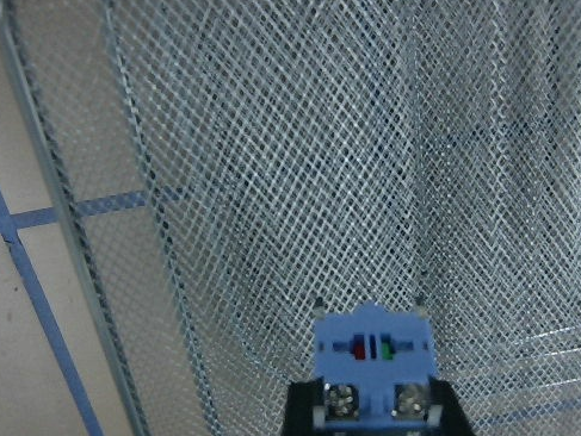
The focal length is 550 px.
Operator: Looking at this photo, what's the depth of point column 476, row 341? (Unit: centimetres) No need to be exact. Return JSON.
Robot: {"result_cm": 35}
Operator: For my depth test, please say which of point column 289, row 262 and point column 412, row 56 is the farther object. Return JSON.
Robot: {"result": "point column 289, row 262"}
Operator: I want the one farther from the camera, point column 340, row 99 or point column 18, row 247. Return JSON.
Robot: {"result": "point column 18, row 247"}
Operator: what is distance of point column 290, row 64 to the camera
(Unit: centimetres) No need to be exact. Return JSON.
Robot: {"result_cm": 30}
